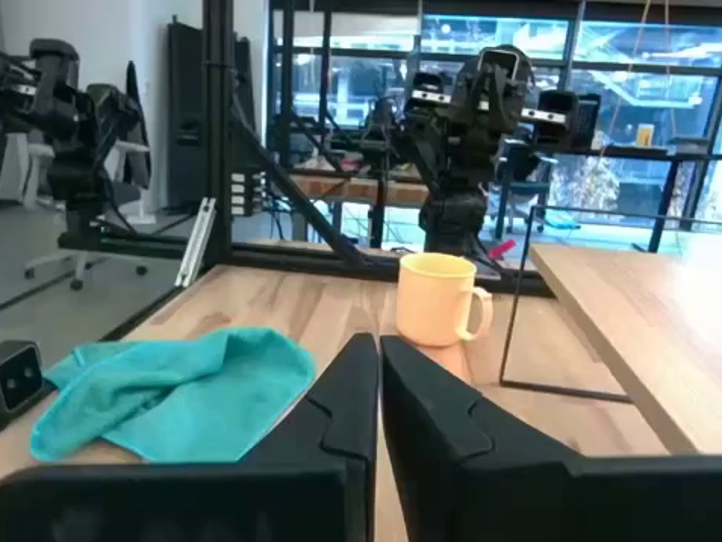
Q: If this photo were flipped top-to-bottom, on which side of centre would the small black box at (2,371) be: right or left?
A. right B. left
A: B
Q: Which gripper side, left or right, should face the mug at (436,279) for a sideways push, as the camera sees it?
A. right B. left
A: A
Q: Would cropping away the right half of the photo leave the small black box at (2,371) in it?
A. yes B. no
A: A
Q: Sorting detections by x descending, would the cloth at (183,400) come after or before an object sitting exactly at the image centre?
A. before B. after
A: B
